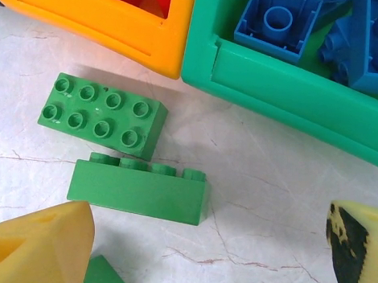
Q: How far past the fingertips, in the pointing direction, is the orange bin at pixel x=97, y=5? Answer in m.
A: ~0.097 m.
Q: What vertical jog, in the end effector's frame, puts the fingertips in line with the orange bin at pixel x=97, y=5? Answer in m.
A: 0.044 m up.
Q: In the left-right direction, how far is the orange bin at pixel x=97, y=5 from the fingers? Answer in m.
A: 0.057 m left.
